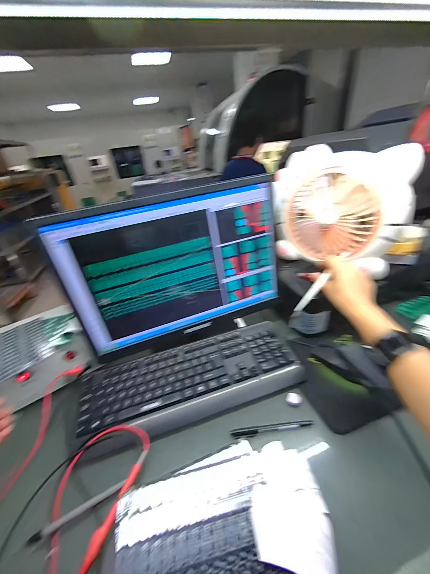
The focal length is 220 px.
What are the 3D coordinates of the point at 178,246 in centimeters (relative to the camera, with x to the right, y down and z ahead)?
(-7.2, -8.1, 43.6)

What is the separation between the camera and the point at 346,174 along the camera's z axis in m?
0.442

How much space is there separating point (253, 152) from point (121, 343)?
163.6 centimetres

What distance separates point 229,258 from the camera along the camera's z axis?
18.56 inches

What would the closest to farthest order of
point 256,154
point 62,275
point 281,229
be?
point 62,275 < point 281,229 < point 256,154

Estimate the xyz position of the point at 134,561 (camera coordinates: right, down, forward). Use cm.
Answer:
(-7.9, 26.7, 21.6)

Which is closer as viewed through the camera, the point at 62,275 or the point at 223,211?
the point at 62,275

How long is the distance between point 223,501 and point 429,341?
1.606 ft

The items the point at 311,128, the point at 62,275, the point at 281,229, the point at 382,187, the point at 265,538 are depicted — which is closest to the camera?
the point at 265,538

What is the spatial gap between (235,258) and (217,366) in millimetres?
227

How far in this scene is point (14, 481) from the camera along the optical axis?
1.135 feet

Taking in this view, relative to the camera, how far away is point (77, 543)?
28.4 cm

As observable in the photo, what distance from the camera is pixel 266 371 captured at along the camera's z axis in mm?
442

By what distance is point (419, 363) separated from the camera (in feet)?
0.929

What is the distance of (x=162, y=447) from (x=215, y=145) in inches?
110.96

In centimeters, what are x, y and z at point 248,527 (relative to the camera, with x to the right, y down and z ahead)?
(3.4, 24.5, 22.6)

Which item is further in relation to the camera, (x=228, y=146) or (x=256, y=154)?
(x=228, y=146)

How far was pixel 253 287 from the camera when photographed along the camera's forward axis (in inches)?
20.30

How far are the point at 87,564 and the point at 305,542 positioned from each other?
0.837 ft

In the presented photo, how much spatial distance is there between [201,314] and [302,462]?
1.032ft

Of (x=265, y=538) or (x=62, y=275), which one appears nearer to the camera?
(x=265, y=538)

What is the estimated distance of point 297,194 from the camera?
0.523m

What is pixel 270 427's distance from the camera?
37.1cm
